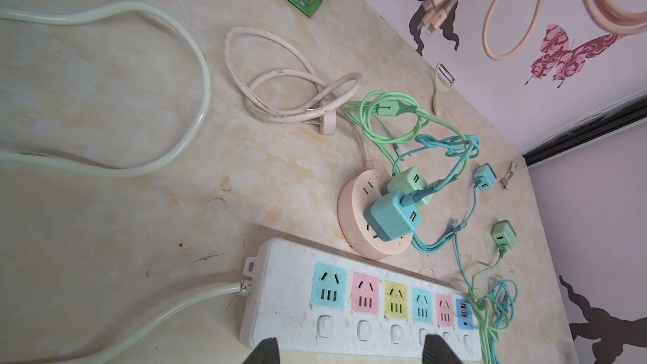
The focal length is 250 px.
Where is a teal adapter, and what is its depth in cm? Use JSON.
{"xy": [394, 220], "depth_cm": 25.4}
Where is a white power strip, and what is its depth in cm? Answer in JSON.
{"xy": [326, 302], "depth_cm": 21.9}
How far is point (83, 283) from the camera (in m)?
0.158
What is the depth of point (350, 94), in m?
0.253
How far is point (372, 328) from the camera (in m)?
0.239
